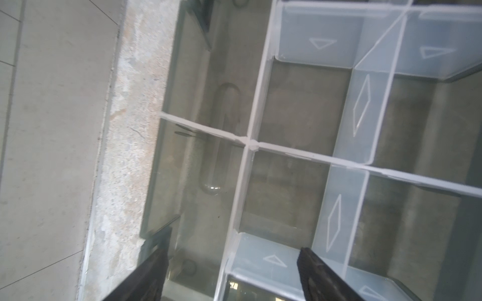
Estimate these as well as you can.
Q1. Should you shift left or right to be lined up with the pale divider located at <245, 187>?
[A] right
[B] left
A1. A

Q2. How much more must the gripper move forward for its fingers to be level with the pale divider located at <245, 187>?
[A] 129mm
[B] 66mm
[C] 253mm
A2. B

